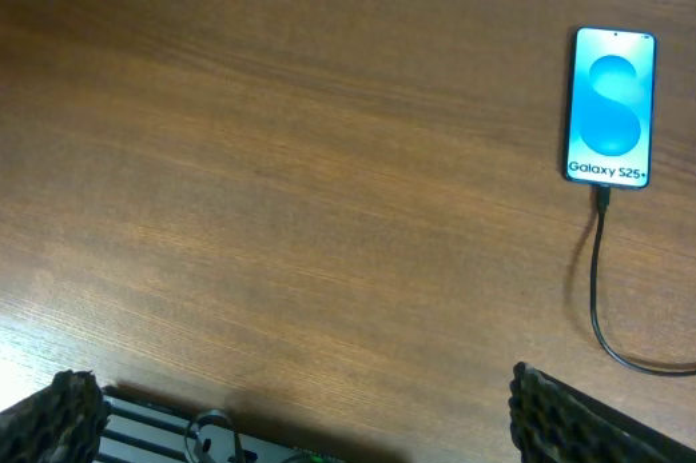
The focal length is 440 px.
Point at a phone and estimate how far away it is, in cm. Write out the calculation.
Position in the image: (611, 104)
Edges: (569, 106), (652, 109)
Size in pixels = √((652 − 569)² + (109 − 106)²) = 83 px
True size ≈ 7.6 cm
Depth = focal length × true size ÷ size in pixels = 440 × 7.6 ÷ 83 = 40.3 cm
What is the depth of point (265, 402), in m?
0.389
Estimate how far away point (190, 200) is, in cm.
41.7
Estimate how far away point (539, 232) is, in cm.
40.2
